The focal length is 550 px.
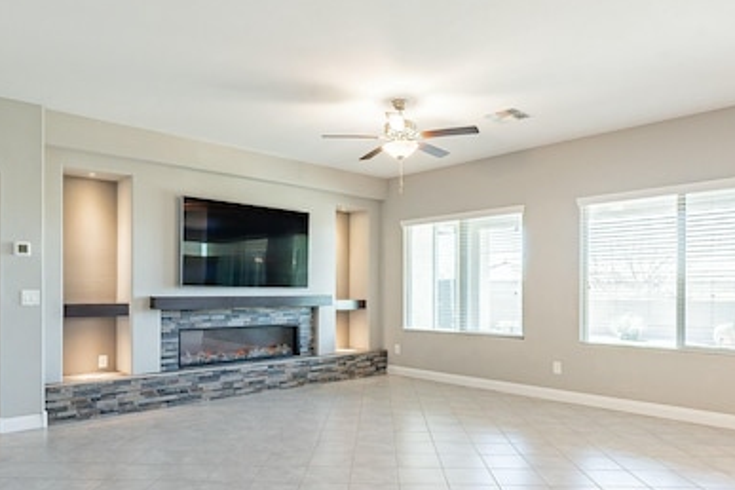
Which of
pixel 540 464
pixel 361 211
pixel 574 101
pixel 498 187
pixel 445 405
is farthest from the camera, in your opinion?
pixel 361 211

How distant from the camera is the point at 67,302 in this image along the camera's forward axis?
5.59 meters

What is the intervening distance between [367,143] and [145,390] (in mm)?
3522

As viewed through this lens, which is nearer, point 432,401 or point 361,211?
point 432,401

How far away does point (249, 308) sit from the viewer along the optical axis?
667 centimetres

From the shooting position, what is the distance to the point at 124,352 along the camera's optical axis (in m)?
5.73

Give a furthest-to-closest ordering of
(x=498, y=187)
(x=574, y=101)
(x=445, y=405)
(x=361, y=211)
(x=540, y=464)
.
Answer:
(x=361, y=211), (x=498, y=187), (x=445, y=405), (x=574, y=101), (x=540, y=464)

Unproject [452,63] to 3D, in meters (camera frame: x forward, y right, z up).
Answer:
(4.03, 0.60, 1.26)

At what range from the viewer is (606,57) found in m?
3.97

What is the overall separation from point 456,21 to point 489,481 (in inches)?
112

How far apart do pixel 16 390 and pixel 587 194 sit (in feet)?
19.0

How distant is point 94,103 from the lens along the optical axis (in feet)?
16.2

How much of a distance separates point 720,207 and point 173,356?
5.61 m

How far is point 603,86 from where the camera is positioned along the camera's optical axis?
4517 mm

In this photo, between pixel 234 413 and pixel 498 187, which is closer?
pixel 234 413

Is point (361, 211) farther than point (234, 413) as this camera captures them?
Yes

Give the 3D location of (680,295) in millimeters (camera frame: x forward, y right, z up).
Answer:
(5284, 2971, -496)

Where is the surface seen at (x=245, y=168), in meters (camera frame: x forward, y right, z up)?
(6.53, -1.42, 0.87)

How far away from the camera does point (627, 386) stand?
5.51 metres

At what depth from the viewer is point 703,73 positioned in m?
4.27

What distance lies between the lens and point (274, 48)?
381 centimetres

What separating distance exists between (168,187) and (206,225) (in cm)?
57

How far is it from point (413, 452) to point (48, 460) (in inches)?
104
